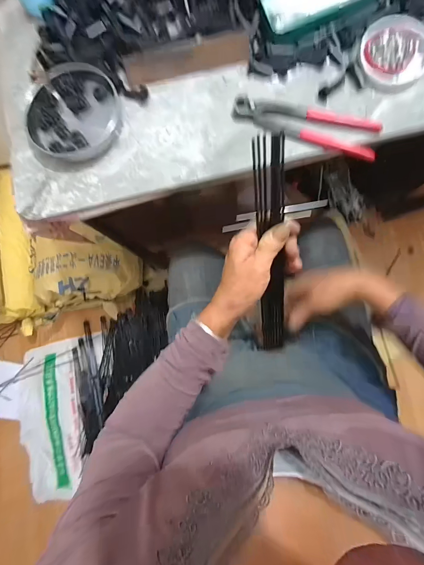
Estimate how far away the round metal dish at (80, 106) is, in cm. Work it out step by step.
Edges: (73, 62), (73, 163)
Real span parallel to the image plane: about 14.9 cm
Apparent span = 163 - 62 = 101 px
Focal length: about 280 px
Depth = focal length * real span / apparent span = 280 * 14.9 / 101 = 41.3 cm
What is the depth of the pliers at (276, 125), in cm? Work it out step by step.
Edges: (235, 98), (379, 132)
Real span parallel to the image plane: about 20.2 cm
Apparent span = sqrt((379 - 235)^2 + (132 - 98)^2) = 148 px
Depth = focal length * real span / apparent span = 280 * 20.2 / 148 = 38.2 cm
